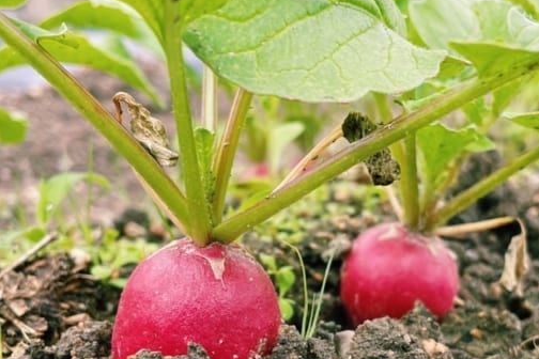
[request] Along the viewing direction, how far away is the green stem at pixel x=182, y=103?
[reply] approximately 8.9 in
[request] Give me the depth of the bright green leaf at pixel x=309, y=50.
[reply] approximately 8.9 in
